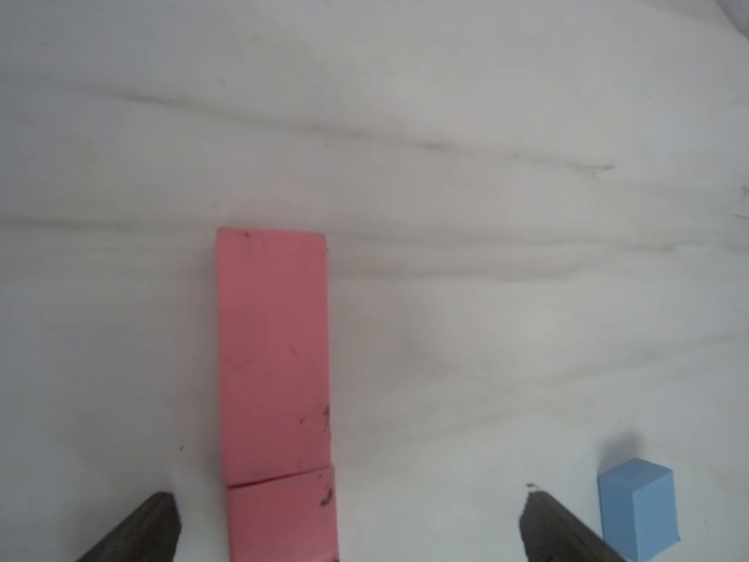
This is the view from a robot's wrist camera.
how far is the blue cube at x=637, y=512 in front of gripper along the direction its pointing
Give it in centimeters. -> 3.6
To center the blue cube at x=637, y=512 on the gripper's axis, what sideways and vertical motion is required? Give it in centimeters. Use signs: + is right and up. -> [+11.8, -4.9]
